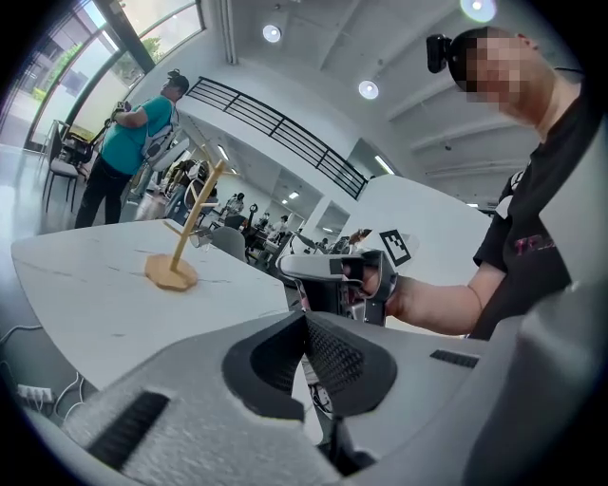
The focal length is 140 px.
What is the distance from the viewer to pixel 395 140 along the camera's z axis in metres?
3.416

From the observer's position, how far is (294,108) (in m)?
3.074

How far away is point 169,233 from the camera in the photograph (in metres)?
0.479

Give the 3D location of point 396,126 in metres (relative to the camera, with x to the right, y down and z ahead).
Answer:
(2.765, -3.405, 3.145)

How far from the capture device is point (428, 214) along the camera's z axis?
6.269 ft

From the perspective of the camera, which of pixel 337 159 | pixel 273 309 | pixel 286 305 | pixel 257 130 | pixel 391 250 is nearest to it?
pixel 391 250

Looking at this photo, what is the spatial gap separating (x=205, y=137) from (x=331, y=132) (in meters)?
3.956

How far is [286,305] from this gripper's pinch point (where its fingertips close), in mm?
520

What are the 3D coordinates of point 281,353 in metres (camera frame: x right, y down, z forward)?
(-0.014, 0.070, 0.075)

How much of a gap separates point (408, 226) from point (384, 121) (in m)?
3.475

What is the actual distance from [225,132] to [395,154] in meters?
4.877

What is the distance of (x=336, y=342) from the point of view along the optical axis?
6.9cm

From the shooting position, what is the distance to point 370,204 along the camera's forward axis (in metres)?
3.340

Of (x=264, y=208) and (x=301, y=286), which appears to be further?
(x=264, y=208)

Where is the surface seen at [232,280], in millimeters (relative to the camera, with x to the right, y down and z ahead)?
(-272, 152, 504)

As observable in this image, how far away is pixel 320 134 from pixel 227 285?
4329 mm

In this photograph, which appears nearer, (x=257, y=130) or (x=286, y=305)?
(x=286, y=305)

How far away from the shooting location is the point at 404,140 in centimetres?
340.5

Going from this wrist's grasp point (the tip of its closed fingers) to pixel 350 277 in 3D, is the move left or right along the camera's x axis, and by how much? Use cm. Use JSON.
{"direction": "right", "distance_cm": 4.9}

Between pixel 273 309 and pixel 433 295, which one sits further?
pixel 273 309

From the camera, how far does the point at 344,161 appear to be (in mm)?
3686

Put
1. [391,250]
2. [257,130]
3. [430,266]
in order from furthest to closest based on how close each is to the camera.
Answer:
[257,130] > [430,266] > [391,250]

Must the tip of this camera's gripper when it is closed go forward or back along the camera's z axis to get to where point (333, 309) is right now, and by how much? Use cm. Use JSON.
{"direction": "forward", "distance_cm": 6.2}

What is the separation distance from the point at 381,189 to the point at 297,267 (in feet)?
12.913

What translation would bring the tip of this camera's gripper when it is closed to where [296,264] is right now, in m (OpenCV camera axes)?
(-0.016, -0.026, 0.057)

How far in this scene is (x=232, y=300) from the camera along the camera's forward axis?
0.398m

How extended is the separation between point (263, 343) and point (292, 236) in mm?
3052
